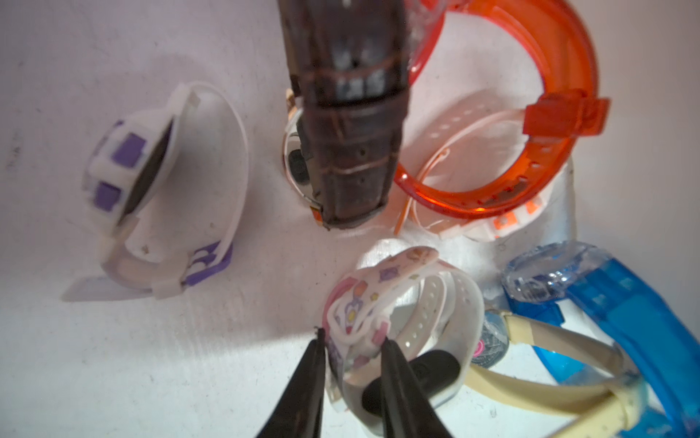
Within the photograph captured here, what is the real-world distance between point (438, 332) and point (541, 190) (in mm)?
67

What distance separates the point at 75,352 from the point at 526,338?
0.20 metres

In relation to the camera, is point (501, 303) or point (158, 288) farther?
point (501, 303)

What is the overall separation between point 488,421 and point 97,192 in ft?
0.70

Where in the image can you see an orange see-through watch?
(530, 151)

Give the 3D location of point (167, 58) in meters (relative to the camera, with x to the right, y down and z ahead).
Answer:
(-0.064, -0.051, 0.085)

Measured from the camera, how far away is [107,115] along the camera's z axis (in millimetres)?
85

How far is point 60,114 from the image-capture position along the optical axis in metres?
0.08

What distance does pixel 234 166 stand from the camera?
3.75 inches

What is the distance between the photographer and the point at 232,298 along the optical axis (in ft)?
0.34

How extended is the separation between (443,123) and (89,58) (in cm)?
13.1

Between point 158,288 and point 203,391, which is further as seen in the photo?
point 203,391

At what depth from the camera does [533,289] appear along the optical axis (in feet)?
0.34

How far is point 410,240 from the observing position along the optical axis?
0.381 ft

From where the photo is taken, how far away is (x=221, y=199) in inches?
3.80

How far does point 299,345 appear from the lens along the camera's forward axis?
0.12 meters

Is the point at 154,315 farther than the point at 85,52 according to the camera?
Yes

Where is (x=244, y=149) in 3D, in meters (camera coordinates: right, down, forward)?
(-0.041, -0.024, 0.095)
